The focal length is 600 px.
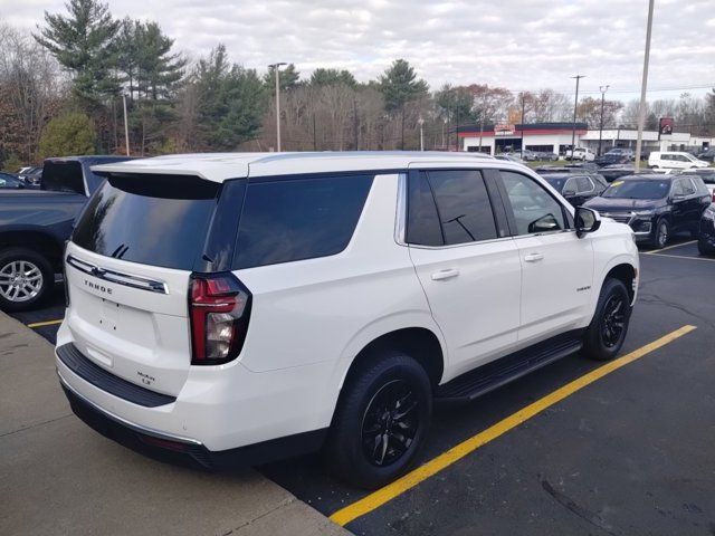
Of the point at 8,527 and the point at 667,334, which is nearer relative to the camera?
the point at 8,527

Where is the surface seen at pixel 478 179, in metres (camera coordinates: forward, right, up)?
(4.15, 0.84, 0.62)

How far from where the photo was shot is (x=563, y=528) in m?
3.04

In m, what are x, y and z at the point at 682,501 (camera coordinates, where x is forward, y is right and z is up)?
(3.28, 1.78, -1.29)

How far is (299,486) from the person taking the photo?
3432 mm

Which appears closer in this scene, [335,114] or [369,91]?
[335,114]

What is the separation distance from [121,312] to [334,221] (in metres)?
1.19

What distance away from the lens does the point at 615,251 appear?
5.29 m

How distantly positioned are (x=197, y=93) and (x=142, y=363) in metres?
63.5

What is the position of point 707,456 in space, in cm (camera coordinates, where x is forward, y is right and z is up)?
(379, 223, -120)

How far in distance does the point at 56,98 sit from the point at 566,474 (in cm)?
6047

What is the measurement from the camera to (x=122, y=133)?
5906cm

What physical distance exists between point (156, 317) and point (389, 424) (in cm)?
144

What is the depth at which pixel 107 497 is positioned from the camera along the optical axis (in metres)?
3.26

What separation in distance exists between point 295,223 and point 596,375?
3458mm

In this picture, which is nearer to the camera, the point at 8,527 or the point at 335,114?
the point at 8,527

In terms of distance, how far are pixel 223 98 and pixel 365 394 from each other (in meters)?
63.1

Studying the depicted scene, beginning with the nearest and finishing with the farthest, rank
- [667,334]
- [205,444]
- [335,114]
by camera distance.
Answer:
[205,444]
[667,334]
[335,114]

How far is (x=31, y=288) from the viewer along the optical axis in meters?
7.21

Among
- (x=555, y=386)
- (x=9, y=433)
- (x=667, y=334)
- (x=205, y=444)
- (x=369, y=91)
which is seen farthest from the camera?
(x=369, y=91)

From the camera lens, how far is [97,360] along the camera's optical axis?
323 cm

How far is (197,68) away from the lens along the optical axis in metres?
63.6

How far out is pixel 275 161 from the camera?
303 centimetres
